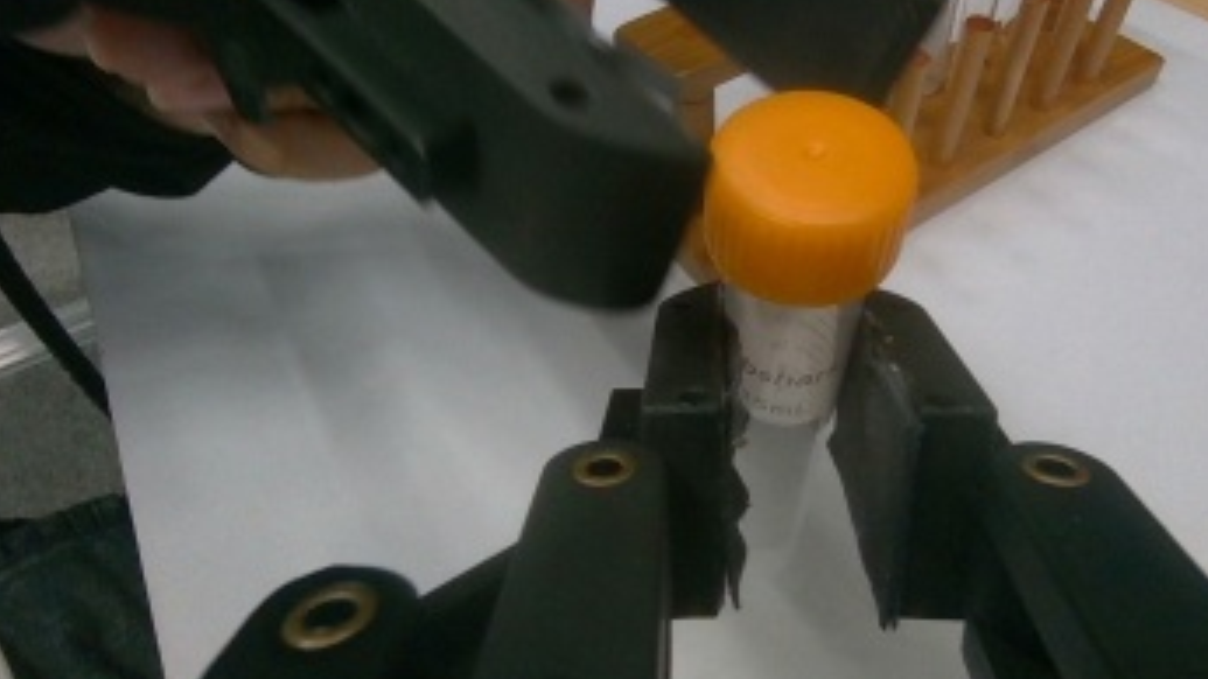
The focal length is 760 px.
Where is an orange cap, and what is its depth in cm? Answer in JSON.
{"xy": [810, 187], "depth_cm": 5.9}
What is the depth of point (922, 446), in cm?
7.1
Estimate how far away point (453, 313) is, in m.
0.273
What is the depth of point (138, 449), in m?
0.240
